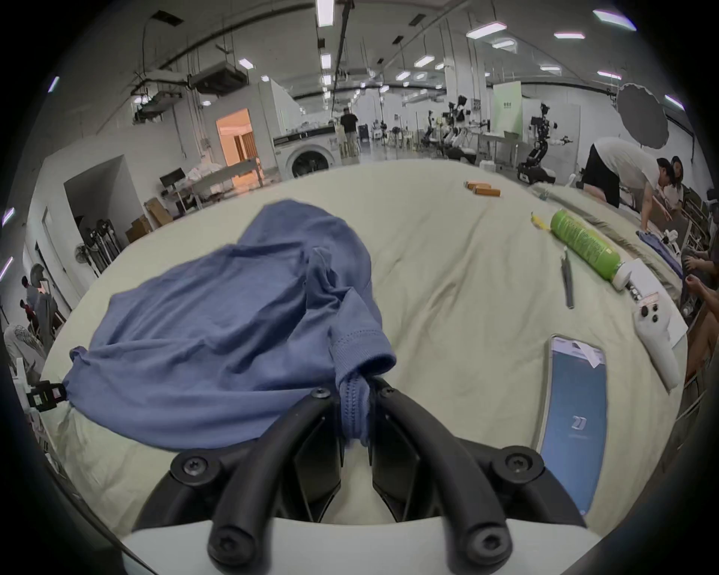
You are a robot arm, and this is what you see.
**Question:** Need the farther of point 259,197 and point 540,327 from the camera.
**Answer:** That would be point 259,197.

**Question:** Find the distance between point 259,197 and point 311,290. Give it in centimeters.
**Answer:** I get 70.4 cm.

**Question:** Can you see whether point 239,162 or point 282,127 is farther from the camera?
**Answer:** The more distant is point 282,127.

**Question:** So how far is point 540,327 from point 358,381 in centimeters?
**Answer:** Looks like 18.3 cm.

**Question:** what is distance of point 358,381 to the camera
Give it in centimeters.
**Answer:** Around 9.3 cm.

